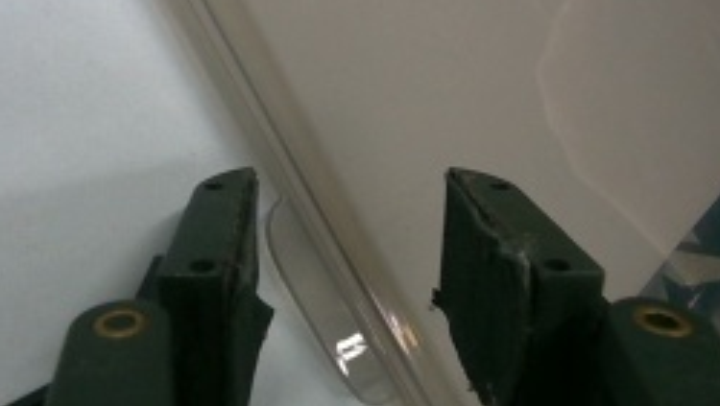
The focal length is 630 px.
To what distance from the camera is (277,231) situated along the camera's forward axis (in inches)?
4.05

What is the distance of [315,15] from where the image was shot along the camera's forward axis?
0.112m

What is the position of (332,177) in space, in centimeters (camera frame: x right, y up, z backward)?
(-0.5, 0.5, -11.2)

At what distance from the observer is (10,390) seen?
8.6 centimetres

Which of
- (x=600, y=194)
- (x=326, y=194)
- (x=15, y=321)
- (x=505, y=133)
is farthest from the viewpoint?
(x=600, y=194)

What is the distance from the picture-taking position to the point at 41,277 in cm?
9.0

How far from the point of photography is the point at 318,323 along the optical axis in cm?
10.5

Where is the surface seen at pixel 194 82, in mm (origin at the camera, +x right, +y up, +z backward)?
(-26, 19, -93)

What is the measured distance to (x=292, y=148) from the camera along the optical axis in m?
0.105

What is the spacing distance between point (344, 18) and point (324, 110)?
2.0 centimetres

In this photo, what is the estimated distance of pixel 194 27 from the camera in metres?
0.094

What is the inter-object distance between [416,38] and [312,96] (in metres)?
0.037

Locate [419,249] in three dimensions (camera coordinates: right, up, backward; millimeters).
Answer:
(12, -9, -131)

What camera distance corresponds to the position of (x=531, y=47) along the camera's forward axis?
171 mm

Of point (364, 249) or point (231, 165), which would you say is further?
point (364, 249)

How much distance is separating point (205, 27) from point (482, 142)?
0.258ft

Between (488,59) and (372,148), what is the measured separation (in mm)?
53

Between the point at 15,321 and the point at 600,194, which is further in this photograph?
the point at 600,194

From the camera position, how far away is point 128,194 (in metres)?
0.098

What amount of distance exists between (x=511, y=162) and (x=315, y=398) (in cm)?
8.4

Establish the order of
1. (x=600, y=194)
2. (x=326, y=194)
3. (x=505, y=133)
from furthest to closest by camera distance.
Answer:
(x=600, y=194), (x=505, y=133), (x=326, y=194)

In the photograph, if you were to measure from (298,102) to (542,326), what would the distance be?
0.186 feet
